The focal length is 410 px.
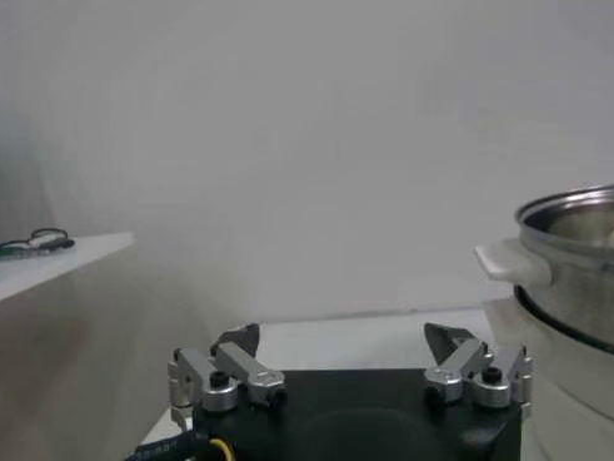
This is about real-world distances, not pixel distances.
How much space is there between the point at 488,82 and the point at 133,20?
23.29 inches

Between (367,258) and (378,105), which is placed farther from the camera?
(367,258)

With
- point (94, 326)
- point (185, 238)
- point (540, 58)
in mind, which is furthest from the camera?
point (94, 326)

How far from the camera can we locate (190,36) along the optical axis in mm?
691

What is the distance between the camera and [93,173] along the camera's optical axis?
2.548 ft

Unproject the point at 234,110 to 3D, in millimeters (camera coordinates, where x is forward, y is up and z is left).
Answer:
(703, 202, 123)

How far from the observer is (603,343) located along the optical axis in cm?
26.7

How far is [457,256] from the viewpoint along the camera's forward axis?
2.243ft

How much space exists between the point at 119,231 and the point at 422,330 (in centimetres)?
58.0

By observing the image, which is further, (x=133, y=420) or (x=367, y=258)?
(x=133, y=420)

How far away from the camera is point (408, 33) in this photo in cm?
62.6

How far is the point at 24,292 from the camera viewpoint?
2.803 feet

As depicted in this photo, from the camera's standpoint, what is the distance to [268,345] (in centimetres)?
67.6

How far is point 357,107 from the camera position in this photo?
2.176 feet

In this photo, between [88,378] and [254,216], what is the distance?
0.520 m

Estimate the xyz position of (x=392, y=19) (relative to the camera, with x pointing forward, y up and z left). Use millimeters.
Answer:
(626, 323, -131)

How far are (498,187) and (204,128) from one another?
19.74 inches

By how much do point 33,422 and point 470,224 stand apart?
1.019m

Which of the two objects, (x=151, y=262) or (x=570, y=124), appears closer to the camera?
(x=570, y=124)

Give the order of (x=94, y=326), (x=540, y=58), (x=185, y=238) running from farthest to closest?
(x=94, y=326) > (x=185, y=238) > (x=540, y=58)

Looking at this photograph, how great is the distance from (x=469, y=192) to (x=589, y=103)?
0.213m

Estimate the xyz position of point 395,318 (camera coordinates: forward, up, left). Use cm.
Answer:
(70.1, -15.2, -15.3)

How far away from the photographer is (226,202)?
2.427 ft
